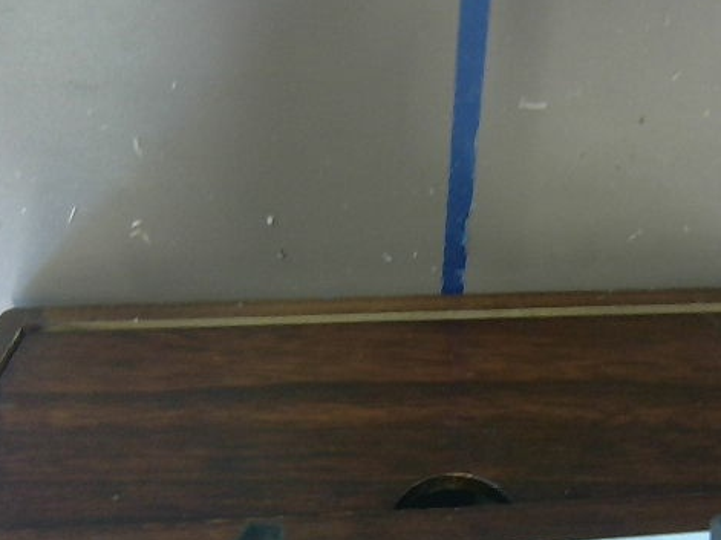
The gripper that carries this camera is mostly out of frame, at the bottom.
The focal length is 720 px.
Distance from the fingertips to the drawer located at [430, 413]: 9.7 centimetres.
